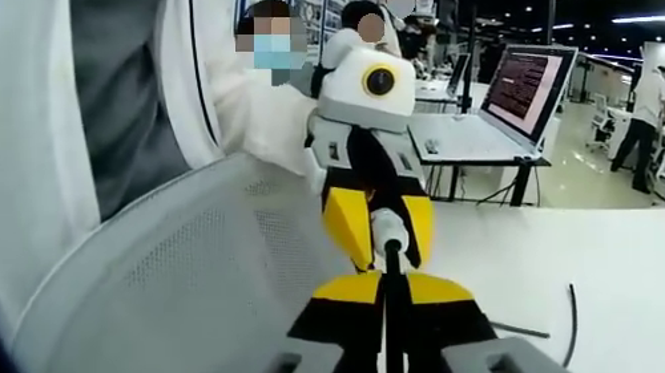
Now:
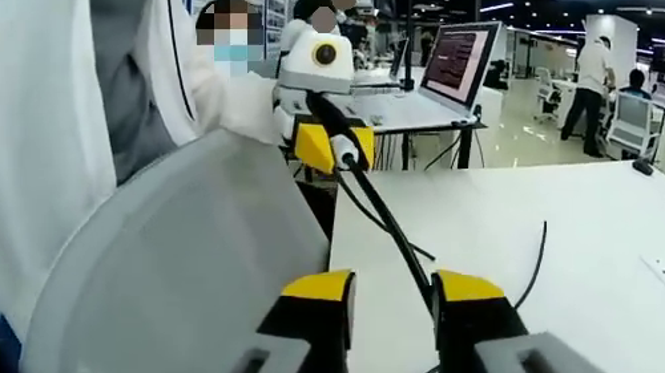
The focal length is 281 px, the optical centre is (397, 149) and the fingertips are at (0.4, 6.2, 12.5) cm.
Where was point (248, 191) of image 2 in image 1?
[271, 226]
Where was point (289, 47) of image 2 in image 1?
[334, 64]
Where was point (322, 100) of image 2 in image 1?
[370, 141]
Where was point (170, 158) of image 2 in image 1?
[172, 188]
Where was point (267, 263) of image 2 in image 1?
[287, 302]
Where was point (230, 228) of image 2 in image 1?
[243, 271]
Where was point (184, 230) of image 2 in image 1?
[183, 273]
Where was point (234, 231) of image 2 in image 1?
[248, 274]
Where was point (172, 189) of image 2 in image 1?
[169, 228]
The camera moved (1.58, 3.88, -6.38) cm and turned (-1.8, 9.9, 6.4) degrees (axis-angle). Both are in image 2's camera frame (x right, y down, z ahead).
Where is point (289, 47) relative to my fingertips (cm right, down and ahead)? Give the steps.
In image 1: (334, 64)
Lens distortion: too large to triangulate
Depth by eye ≈ 25.8 cm
Right of the camera ≈ -11.0 cm
Down from the camera ≈ -10.5 cm
Offset = (right, down, depth) − fingertips = (-11.0, -10.5, 25.8) − (0.4, 6.2, 12.5) = (-11.4, -16.7, 13.3) cm
Between the fingers? no
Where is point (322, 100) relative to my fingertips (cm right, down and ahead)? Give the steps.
In image 1: (370, 141)
Lens distortion: small
Corrected for the turn = (370, 141) rotated by (1.8, -9.9, -6.4) degrees = (318, 138)
Disparity in y = 138 − 100 = 38 px
Pixels from centre = 138 − 149 = -11 px
Depth = (focal length × move down − pixels from centre × move ahead) / disparity = (281 × 3.88 − (-11) × (-6.38)) / 38 = (1090.28 − 70.18) / 38 = 1020.1 / 38 = 26.8 cm
Right of the camera ≈ -7.4 cm
Down from the camera ≈ -4.9 cm
Offset = (right, down, depth) − fingertips = (-7.4, -4.9, 26.8) − (0.4, 6.2, 12.5) = (-7.8, -11.1, 14.3) cm
Between the fingers? no
